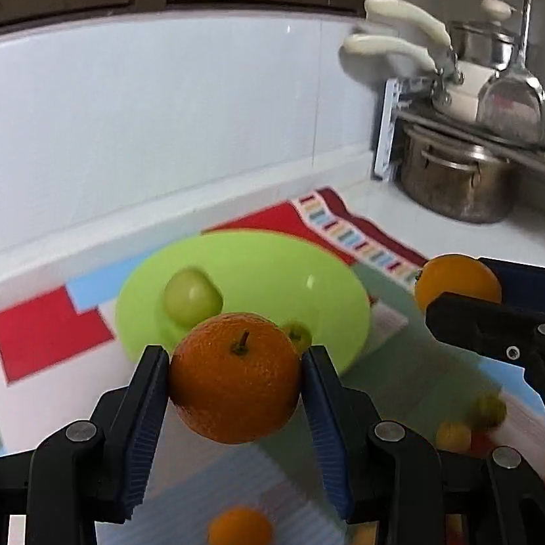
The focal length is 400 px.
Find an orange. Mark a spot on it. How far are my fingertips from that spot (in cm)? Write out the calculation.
Where the fingertips would meet: at (233, 357), depth ≈ 13.1 cm
Orange: at (237, 365), depth ≈ 10.2 cm
Ahead = object depth - fingertip depth = 10.2 - 13.1 = -2.9 cm
Right of the fingertips ≈ 0.1 cm
Down from the fingertips ≈ -0.5 cm
Distance = sqrt(ahead^2 + right^2 + down^2) = sqrt((-2.9)^2 + 0.1^2 + (-0.5)^2) = 2.9 cm
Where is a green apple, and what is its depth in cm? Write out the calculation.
Location: (193, 300)
Edges: (165, 309), (213, 284)
Span in pixels = sqrt((213 - 165)^2 + (309 - 284)^2) = 54 px
True span ≈ 4.4 cm
Depth = focal length * true span / span in pixels = 400 * 4.4 / 54 = 32.6 cm
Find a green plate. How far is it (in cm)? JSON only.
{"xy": [284, 279], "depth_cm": 39.2}
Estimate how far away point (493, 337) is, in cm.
10.7
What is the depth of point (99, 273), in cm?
38.9
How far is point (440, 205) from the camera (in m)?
0.513
